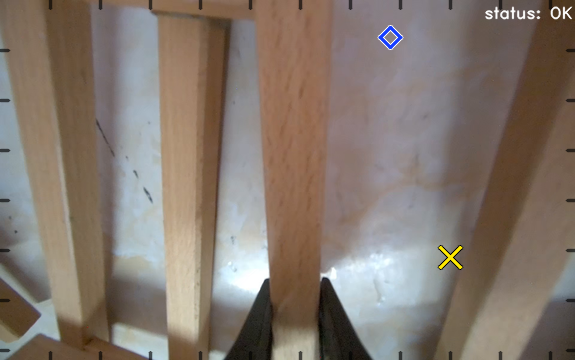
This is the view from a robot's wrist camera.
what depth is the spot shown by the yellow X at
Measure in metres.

The spot shown by the yellow X sits 0.095 meters from the camera.

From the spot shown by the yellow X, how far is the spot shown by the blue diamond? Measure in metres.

The Euclidean distance from the spot shown by the yellow X to the spot shown by the blue diamond measures 0.095 meters.

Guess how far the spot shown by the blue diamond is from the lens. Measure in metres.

The spot shown by the blue diamond lies at roughly 0.076 meters from the camera.

